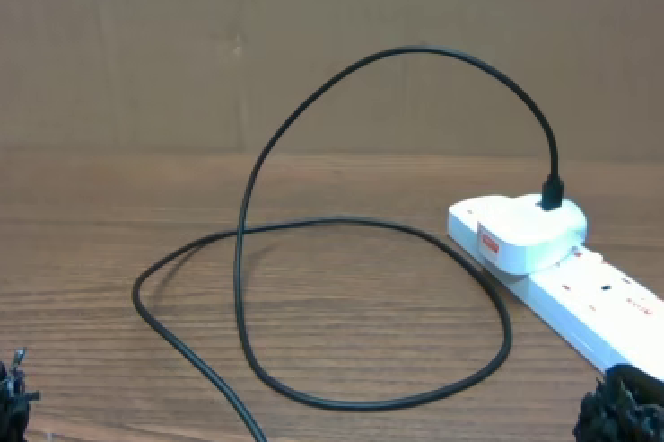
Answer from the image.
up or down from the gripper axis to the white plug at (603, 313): down
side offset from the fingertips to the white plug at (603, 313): 16.9 cm right
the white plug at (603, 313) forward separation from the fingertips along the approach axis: 21.0 cm
